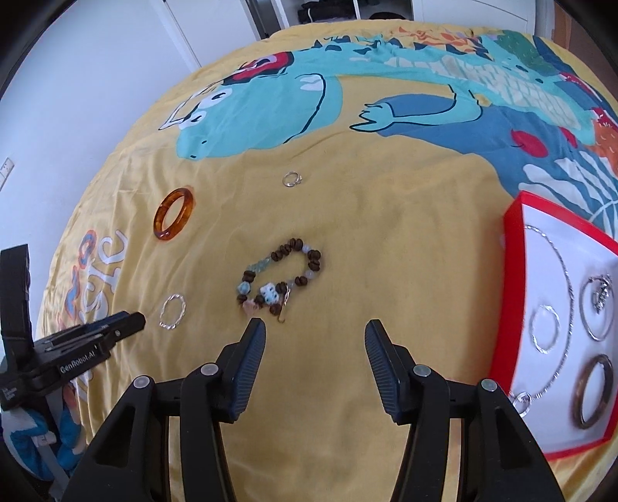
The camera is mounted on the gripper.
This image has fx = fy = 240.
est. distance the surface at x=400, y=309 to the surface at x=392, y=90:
12.3 in
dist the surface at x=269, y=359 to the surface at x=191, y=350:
3.2 in
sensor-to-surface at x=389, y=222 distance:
7.6 in
